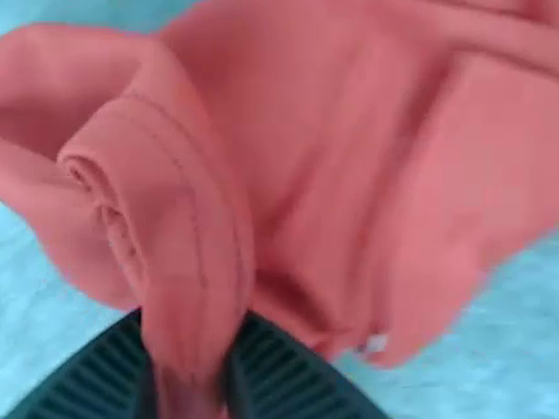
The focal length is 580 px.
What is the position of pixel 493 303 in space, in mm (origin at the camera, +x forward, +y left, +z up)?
(223, -78, -35)

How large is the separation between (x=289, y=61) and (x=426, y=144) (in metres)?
0.05

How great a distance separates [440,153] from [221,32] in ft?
0.27

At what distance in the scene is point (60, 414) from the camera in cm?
9.0

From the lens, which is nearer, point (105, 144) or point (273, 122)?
point (105, 144)

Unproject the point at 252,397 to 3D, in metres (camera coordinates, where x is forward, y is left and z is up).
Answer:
(0.099, 0.005, -0.032)

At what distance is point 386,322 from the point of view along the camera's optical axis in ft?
0.61

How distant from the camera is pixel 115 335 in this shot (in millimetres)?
110

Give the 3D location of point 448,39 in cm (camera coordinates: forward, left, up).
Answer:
(18.4, -5.1, 5.2)

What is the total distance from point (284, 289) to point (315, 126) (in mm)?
54

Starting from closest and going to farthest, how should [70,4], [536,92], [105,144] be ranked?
[105,144]
[536,92]
[70,4]

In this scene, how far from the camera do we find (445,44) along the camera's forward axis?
184mm

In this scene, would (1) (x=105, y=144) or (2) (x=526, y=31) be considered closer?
(1) (x=105, y=144)

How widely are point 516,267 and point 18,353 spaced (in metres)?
0.19

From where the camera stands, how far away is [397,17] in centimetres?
18.9

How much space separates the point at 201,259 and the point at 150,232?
0.01 m

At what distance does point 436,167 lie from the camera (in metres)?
0.18

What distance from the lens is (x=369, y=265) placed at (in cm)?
18.7

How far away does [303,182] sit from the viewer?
19.1 cm

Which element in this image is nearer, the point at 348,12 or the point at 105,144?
the point at 105,144

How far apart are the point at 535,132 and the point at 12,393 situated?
21.2 centimetres

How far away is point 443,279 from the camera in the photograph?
0.19m

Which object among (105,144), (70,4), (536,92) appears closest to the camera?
(105,144)
